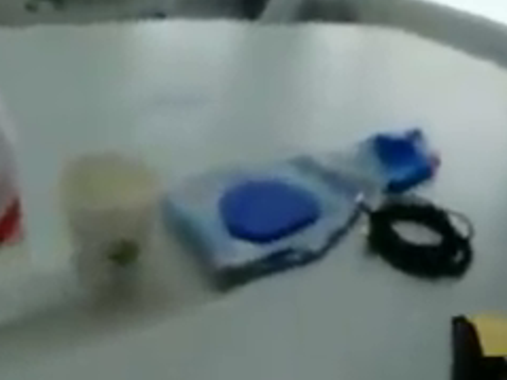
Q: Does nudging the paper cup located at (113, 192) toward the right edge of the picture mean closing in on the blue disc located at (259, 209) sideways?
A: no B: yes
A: B
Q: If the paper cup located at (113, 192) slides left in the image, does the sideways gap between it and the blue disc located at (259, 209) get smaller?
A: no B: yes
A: A
